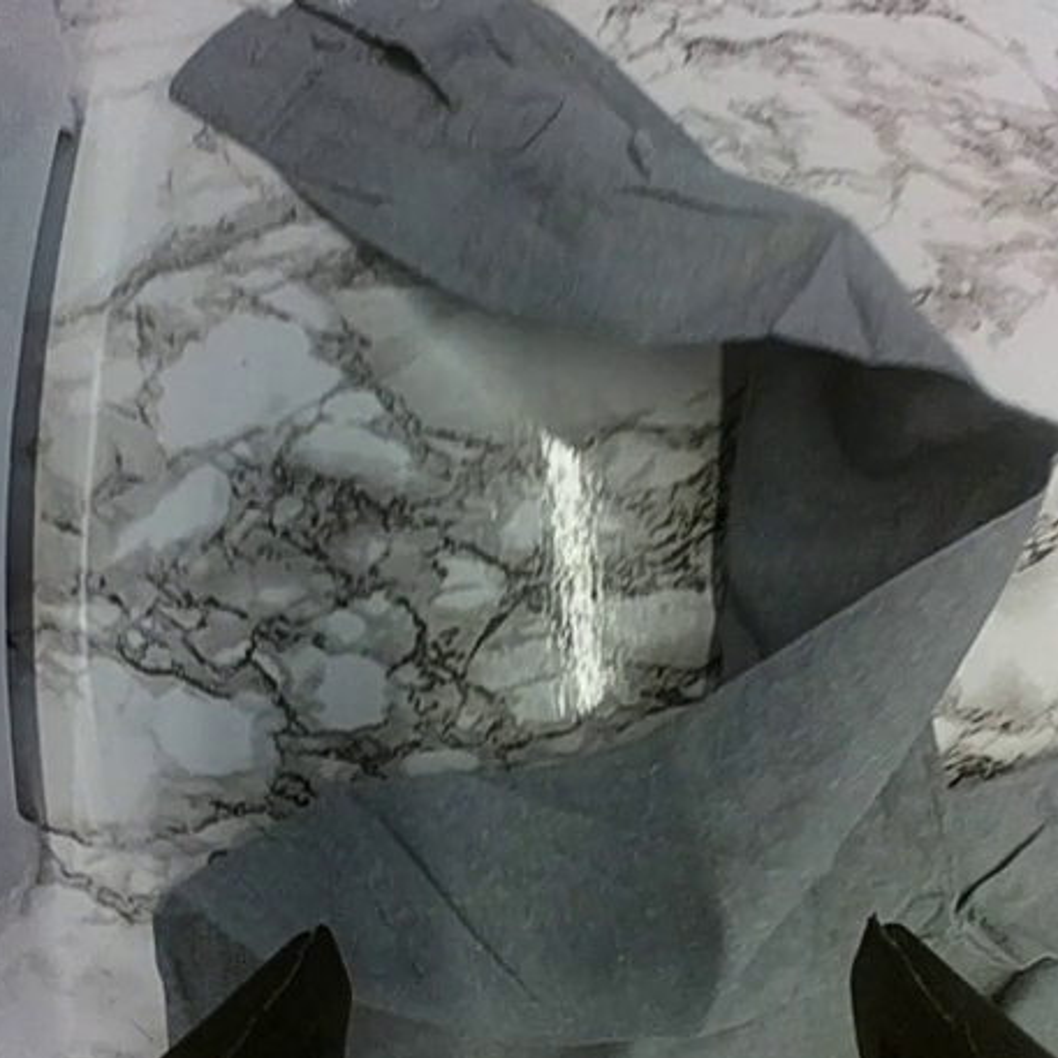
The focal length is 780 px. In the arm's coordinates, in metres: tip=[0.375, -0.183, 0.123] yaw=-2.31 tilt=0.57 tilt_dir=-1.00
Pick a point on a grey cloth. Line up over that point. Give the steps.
Grey cloth: pixel (621, 927)
Spot straight below the gripper: (549, 853)
Error right in the image ≈ 0.015 m
Error up in the image ≈ -0.016 m
Image right, in the arm's axes = (cos(yaw), sin(yaw)) = (cos(-2.31), sin(-2.31)) = (-0.674, -0.739)
Image up, in the arm's axes = (-sin(yaw), cos(yaw)) = (0.739, -0.674)
Move = error right × image right + error up × image up = 0.015 × (-0.674, -0.739) + (-0.016) × (0.739, -0.674) = (-0.022, 0.000) m
Target = tip + move = (0.375, -0.183) + (-0.022, 0.000) = (0.353, -0.183) m
Length of the move = √((-0.022)² + 0.000²) = 0.022 m
Lined up before the move (within 0.02 m)? 0.022 ≥ 0.02, so no
